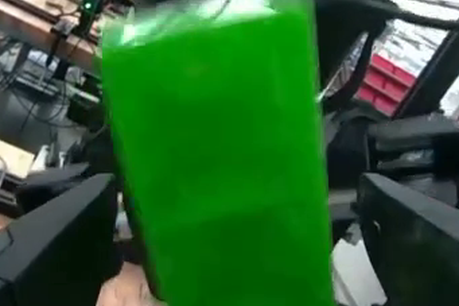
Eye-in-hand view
Q1. Which way should you move, and how far in each direction, so you point directly at the green block at [209, 61]?
A1. left 0.9 cm, up 4.0 cm

